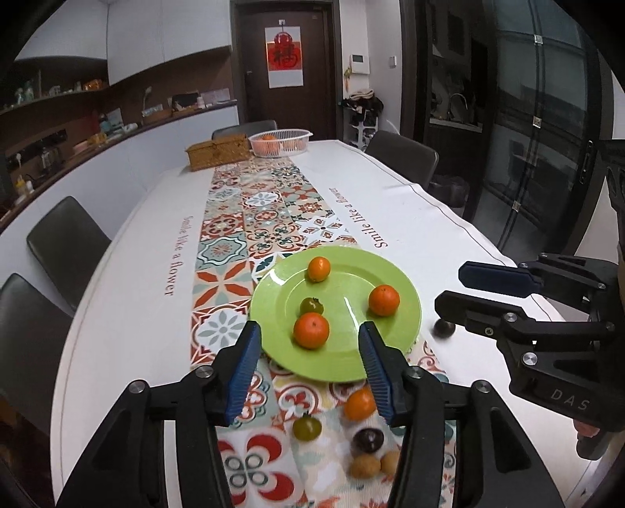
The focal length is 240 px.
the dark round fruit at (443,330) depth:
26.0 centimetres.
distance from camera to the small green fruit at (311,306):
28.6 centimetres.
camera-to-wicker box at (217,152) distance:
83.7 centimetres.
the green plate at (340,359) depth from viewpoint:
24.8 centimetres.
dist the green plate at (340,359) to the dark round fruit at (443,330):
13.7 centimetres.
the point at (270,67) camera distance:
164.6 centimetres.
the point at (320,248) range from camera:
38.2 centimetres.
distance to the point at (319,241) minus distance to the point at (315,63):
-127.8 centimetres.
